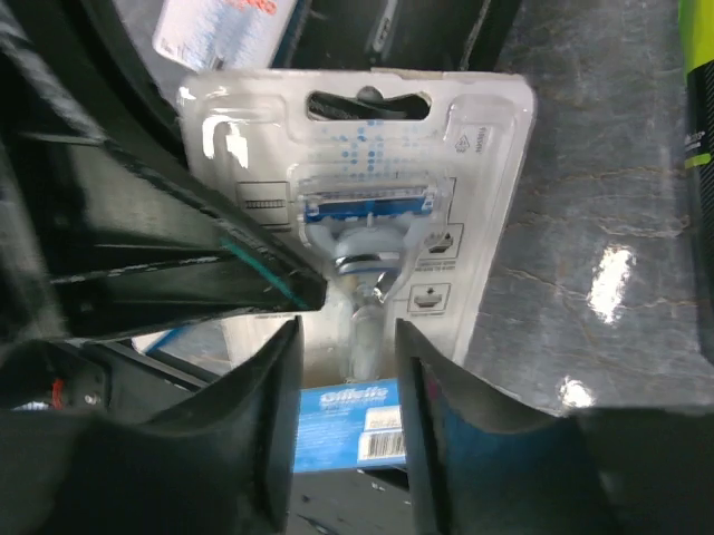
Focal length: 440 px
- Tell me the distance from the camera to the point at (706, 136). Measure in mm. No need to be exact.
- 178 millimeters.
- Are the camera and the point at (478, 145) separated by more than 170 millimeters? Return a boolean.
- False
- Give the depth of the point at (142, 266) relative to the camera. Measure in mm. No need to be exact.
- 129 millimeters.
